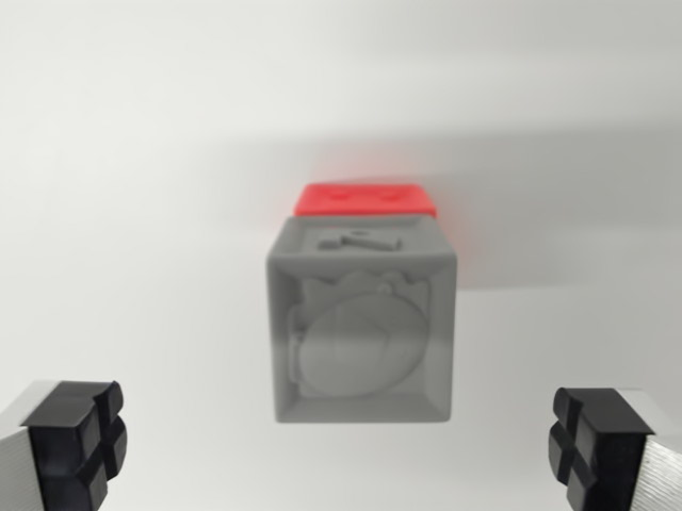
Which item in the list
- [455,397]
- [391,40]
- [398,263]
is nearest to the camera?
[398,263]

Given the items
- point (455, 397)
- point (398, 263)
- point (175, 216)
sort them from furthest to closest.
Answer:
point (455, 397) > point (175, 216) > point (398, 263)

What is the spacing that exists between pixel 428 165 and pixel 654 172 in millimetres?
102

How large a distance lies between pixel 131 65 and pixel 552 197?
0.20m

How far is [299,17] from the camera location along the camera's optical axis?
22.9cm

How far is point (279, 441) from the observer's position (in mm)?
288

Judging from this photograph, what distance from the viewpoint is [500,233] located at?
0.26 m

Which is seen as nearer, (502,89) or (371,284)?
(371,284)

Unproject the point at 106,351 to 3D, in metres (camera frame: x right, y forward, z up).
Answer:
(-0.122, 0.274, -0.048)

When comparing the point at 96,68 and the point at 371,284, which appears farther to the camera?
the point at 96,68

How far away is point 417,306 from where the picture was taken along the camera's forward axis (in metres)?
0.16

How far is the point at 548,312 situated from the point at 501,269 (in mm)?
33

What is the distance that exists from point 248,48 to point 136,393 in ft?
0.59

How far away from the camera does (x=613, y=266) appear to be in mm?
260

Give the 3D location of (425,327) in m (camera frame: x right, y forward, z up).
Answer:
(0.022, 0.157, -0.020)

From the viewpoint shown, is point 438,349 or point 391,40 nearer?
point 438,349

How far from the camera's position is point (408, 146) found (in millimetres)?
245

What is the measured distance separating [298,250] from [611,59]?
0.17 m

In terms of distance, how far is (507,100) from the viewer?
239mm

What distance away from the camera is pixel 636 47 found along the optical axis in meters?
0.23

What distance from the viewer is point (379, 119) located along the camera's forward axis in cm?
24.1

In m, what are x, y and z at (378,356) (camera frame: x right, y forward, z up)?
(0.009, 0.159, -0.029)

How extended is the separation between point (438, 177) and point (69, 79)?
6.62 inches
